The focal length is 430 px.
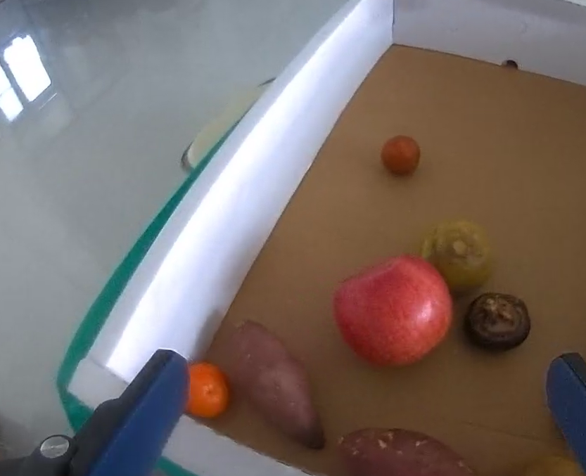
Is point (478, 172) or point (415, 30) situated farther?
point (415, 30)

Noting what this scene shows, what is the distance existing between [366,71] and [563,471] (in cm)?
40.1

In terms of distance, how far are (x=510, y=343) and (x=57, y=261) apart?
4.067ft

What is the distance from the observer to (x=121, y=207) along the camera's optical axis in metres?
1.235

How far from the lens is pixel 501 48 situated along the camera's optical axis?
1.340ft

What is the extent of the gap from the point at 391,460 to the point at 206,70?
162.9 cm

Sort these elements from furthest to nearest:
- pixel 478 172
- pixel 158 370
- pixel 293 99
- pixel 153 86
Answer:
pixel 153 86, pixel 478 172, pixel 293 99, pixel 158 370

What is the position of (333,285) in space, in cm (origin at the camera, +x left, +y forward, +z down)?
(-2.9, 30.7, 3.4)

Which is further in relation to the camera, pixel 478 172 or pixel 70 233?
pixel 70 233

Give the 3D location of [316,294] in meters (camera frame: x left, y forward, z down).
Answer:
(-0.016, 0.306, 0.040)

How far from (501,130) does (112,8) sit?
2.713 meters

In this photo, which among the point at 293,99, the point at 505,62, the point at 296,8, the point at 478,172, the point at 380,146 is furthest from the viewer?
the point at 296,8

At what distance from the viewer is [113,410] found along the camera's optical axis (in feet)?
0.266

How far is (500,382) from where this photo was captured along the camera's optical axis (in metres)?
0.242

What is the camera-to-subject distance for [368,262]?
0.312 m

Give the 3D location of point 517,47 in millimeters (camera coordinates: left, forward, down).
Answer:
(-240, 398, -213)

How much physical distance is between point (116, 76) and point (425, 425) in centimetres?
191.8

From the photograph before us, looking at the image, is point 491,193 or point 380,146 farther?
point 380,146

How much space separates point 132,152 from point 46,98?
33.98 inches

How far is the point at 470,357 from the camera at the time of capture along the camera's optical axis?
0.256m

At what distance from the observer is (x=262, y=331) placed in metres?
0.292

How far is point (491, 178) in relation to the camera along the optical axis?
0.335 metres

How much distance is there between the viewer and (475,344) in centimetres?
26.0
